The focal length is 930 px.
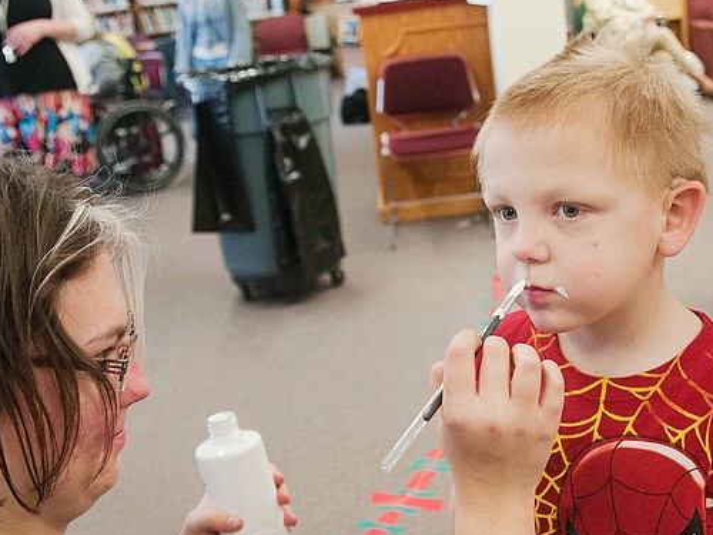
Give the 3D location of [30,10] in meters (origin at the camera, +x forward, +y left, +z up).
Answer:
(3.74, 1.30, 1.02)

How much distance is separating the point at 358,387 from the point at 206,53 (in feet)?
10.9

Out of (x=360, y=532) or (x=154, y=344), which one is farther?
(x=154, y=344)

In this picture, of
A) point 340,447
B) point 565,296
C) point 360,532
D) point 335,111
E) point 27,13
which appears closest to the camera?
point 565,296

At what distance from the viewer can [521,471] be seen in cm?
73

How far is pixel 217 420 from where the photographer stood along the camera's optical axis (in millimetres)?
1126

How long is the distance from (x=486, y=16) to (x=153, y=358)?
256cm

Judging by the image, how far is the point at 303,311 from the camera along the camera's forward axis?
406cm

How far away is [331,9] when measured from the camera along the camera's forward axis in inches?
467

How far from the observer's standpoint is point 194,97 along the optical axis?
3900mm

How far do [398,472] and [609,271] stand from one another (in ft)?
6.04

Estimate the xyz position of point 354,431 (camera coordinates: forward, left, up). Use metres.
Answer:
(2.92, 0.01, -0.52)

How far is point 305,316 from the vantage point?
4.00m

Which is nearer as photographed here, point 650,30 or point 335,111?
point 650,30

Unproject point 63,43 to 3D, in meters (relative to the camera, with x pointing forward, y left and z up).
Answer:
(3.90, 1.22, 0.93)

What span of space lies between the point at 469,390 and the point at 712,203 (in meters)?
4.36

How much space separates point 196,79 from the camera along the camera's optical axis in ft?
12.8

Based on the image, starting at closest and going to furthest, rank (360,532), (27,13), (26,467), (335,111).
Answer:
(26,467), (360,532), (27,13), (335,111)

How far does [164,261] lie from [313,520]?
3.02 m

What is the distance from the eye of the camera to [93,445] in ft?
2.54

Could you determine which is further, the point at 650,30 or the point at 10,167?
the point at 650,30

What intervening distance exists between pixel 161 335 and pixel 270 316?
48cm
